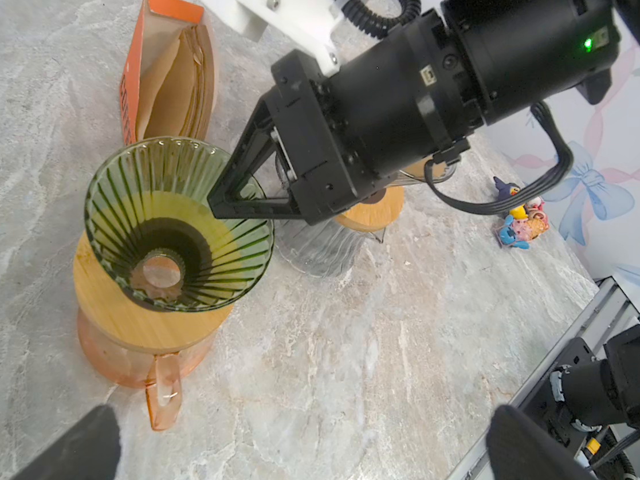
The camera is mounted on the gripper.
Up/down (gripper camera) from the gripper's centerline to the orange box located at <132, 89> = up
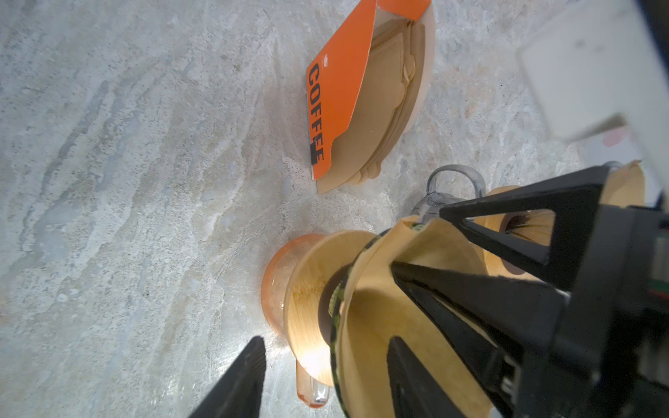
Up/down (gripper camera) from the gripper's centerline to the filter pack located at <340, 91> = up
